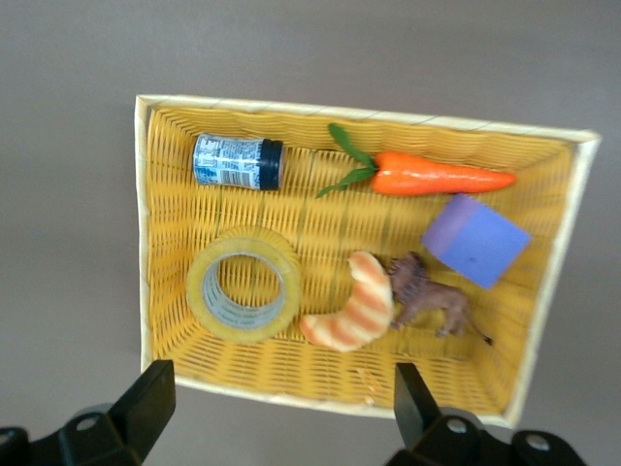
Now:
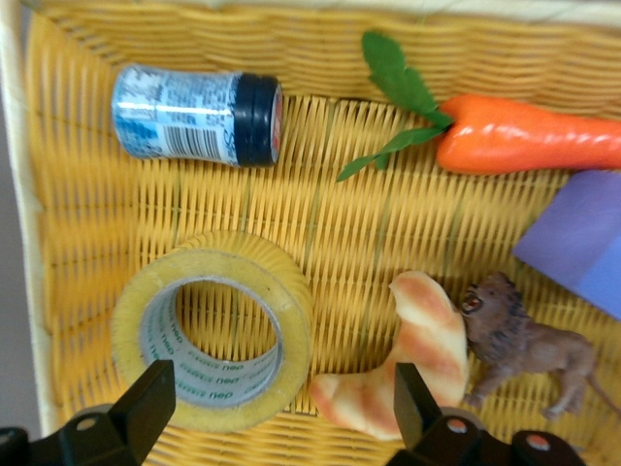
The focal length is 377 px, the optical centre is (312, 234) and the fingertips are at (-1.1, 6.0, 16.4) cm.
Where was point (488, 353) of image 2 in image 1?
[403, 298]
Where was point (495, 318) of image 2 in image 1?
[406, 278]
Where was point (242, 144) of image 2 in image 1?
[263, 179]
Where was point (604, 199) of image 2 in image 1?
[460, 211]
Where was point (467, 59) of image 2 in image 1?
[384, 136]
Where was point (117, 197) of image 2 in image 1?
[185, 205]
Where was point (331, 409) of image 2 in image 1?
[312, 333]
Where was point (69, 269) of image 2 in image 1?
[159, 248]
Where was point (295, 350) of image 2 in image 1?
[291, 294]
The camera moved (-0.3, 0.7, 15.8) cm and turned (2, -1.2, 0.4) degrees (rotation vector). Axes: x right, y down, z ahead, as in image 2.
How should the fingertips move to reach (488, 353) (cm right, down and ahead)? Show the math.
Same point in image 1: (403, 298)
Lens distortion: small
Corrected for the turn = (403, 298) rotated by (-2, 1.2, -0.4) degrees = (413, 311)
Parallax in x = 413 - 488 = -75 px
Pixels from centre = 413 - 312 = 101 px
Depth = (focal length * move right - pixels from centre * move ahead) / parallax = (377 * (-0.3) - 101 * 15.8) / (-75) = (-113.1 - 1595.8) / (-75) = -1708.9 / (-75) = 22.8 cm
Right of the camera = (x - centre x) * depth / focal length = (488 - 312) * 22.8 / 377 = 10.6 cm
Down from the camera = (y - centre y) * depth / focal length = (353 - 234) * 22.8 / 377 = 7.2 cm
Offset = (right, down, depth) - fingertips = (10.6, 7.2, 22.8) - (-1.1, 6.0, 16.4) = (11.7, 1.2, 6.4) cm
Is that point where the fingertips would close? no
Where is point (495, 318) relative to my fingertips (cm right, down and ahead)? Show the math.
Same point in image 1: (406, 278)
Lens distortion: small
Corrected for the turn = (406, 278) rotated by (-2, 1.2, -0.4) degrees = (415, 291)
Parallax in x = 415 - 495 = -80 px
Pixels from centre = 415 - 312 = 103 px
Depth = (focal length * move right - pixels from centre * move ahead) / parallax = (377 * (-0.3) - 103 * 15.8) / (-80) = (-113.1 - 1627.4) / (-80) = -1740.5 / (-80) = 21.8 cm
Right of the camera = (x - centre x) * depth / focal length = (495 - 312) * 21.8 / 377 = 10.6 cm
Down from the camera = (y - centre y) * depth / focal length = (318 - 234) * 21.8 / 377 = 4.9 cm
Offset = (right, down, depth) - fingertips = (10.6, 4.9, 21.8) - (-1.1, 6.0, 16.4) = (11.7, -1.1, 5.4) cm
Is that point where the fingertips would close? no
